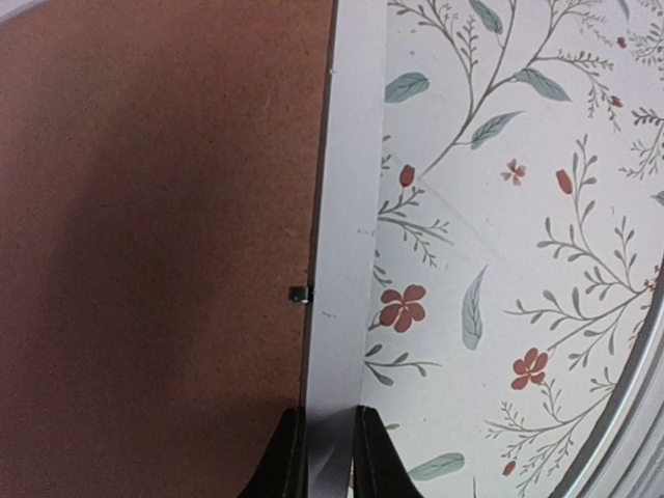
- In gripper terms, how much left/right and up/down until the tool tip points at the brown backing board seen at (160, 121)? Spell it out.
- Six centimetres to the left, eight centimetres up
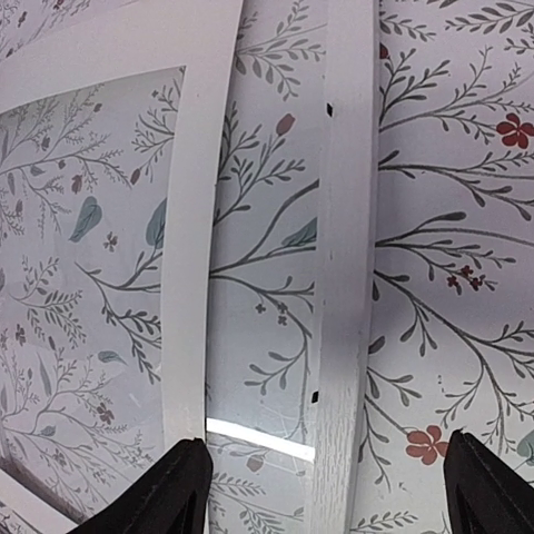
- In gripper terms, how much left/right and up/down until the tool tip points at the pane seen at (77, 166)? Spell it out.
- Fifteen centimetres to the left, six centimetres up
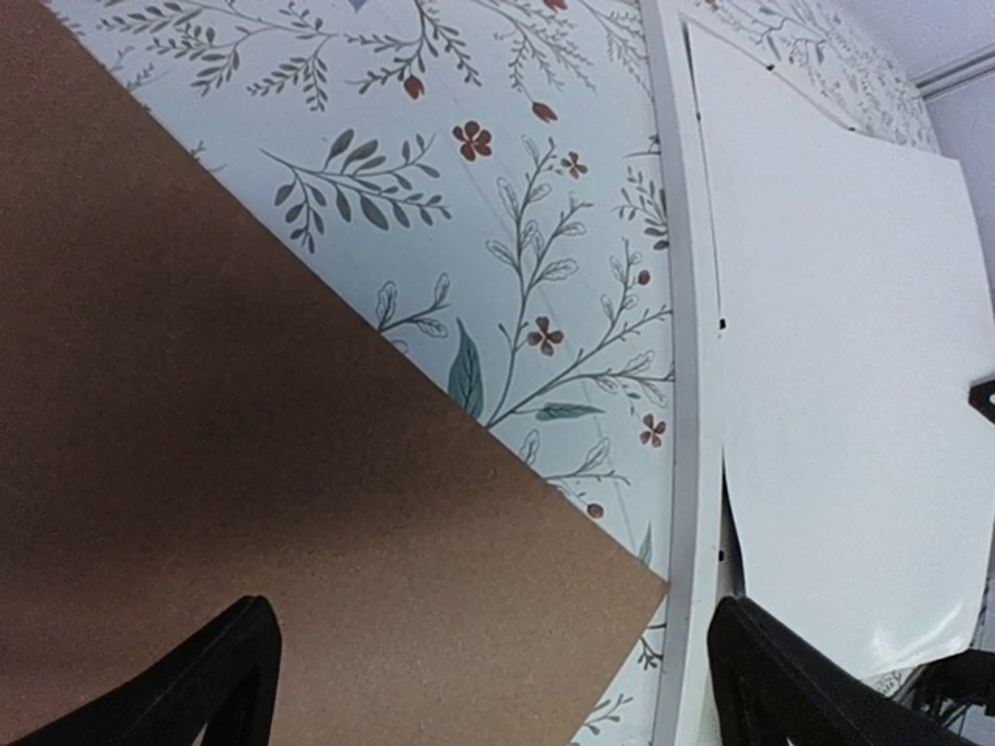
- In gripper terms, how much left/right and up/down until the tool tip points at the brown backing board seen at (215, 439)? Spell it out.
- Eight centimetres to the left, one centimetre up
